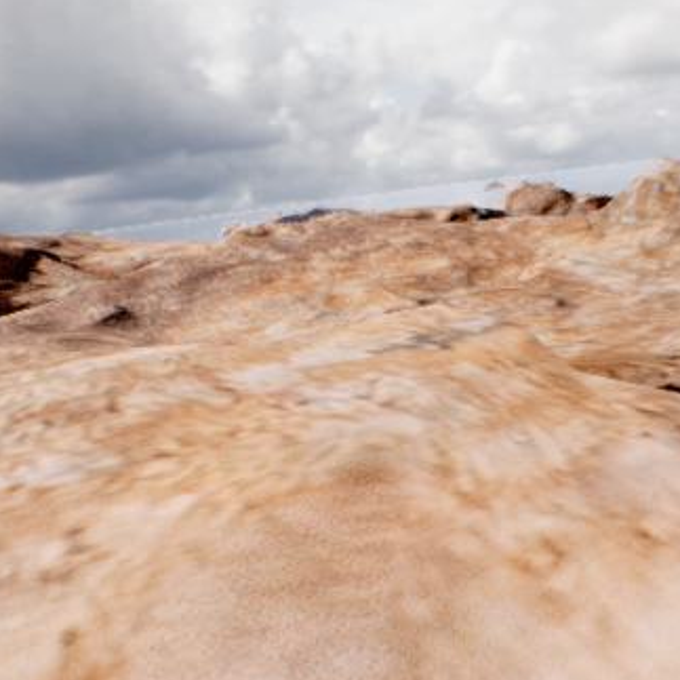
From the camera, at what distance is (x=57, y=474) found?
5095 millimetres

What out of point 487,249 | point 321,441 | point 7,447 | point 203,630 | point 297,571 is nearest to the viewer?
point 203,630

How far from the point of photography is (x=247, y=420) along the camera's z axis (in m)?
5.84

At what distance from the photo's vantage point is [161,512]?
424cm

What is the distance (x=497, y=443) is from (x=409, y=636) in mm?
2116

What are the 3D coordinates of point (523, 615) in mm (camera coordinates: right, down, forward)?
(860, 1301, 3050)

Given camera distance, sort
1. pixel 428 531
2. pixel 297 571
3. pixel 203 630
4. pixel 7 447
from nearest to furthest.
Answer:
pixel 203 630 < pixel 297 571 < pixel 428 531 < pixel 7 447

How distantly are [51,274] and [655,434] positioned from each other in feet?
115

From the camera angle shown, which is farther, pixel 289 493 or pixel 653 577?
pixel 289 493

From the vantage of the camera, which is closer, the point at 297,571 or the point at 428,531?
the point at 297,571

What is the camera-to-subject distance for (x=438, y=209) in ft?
109

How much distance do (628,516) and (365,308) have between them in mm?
12217

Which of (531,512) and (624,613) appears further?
(531,512)

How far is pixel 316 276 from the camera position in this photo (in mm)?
18620

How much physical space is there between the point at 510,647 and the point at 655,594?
0.78 meters

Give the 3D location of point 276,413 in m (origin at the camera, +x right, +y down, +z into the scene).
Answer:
(-0.55, 0.67, 5.92)

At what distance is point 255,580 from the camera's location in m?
3.41

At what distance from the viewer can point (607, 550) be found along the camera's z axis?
3.44 m

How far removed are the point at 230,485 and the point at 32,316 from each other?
40.4 ft

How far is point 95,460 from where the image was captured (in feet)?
17.4

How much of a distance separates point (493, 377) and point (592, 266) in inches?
567

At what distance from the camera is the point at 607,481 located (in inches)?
164

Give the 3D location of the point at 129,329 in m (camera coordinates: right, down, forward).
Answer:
(-4.62, -0.17, 14.95)
